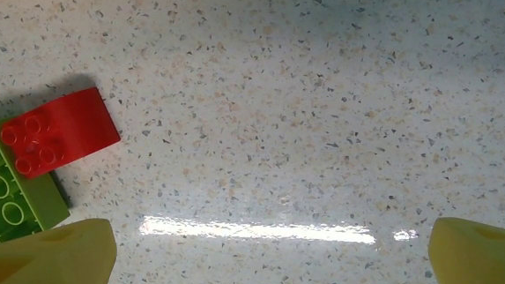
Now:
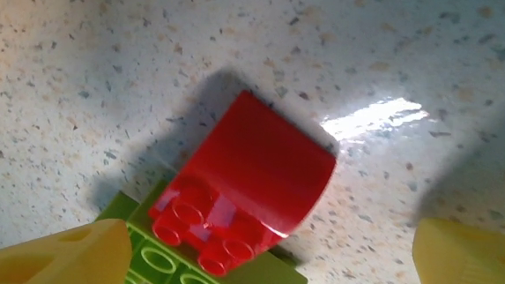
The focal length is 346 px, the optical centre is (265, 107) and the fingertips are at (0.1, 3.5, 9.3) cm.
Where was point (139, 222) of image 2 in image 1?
out of view
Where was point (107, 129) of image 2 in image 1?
[1, 74]
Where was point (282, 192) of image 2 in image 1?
[86, 137]
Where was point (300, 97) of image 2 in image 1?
[118, 101]
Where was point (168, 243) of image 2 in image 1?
[6, 142]
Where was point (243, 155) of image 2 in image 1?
[78, 112]
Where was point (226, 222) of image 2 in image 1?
[49, 140]
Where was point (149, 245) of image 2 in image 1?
out of view
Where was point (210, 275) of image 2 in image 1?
[17, 173]
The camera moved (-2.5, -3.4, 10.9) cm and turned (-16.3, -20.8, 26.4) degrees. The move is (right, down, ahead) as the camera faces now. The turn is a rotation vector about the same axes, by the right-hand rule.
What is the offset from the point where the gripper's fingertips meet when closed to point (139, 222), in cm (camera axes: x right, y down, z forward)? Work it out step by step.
Match in image 1: out of view, so can't triangulate
Estimated depth ≈ 10.3 cm
Right of the camera = (x - centre x) · depth / focal length = (139 - 265) · 10.3 / 346 = -3.8 cm
Down from the camera = (y - centre y) · depth / focal length = (222 - 107) · 10.3 / 346 = 3.4 cm
Offset = (right, down, depth) - fingertips = (-3.8, 3.4, 10.3) - (0.1, 3.5, 9.3) = (-3.9, -0.1, 1.0) cm
If I closed now, would that point be between the fingertips? maybe
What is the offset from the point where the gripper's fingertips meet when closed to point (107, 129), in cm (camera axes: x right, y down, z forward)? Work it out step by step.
Match in image 1: (1, 74)
Lens distortion: small
Without the rotation = (1, 74) rotated by (16.3, 20.8, -26.4) degrees = (146, 67)
Parallax in y = 67 - 129 = -62 px
Pixels from centre = 67 - 107 = -40 px
Depth = (focal length · move down - pixels from centre · move ahead) / parallax = (346 · (-3.4) - (-40) · 10.9) / (-62) = (-1176.4 - (-436)) / (-62) = -740.4 / (-62) = 11.9 cm
Right of the camera = (x - centre x) · depth / focal length = (107 - 265) · 11.9 / 346 = -5.4 cm
Down from the camera = (y - centre y) · depth / focal length = (129 - 107) · 11.9 / 346 = 0.8 cm
Offset = (right, down, depth) - fingertips = (-5.4, 0.8, 11.9) - (0.1, 3.5, 9.3) = (-5.5, -2.7, 2.6) cm
If I closed now, would that point be between the fingertips? no
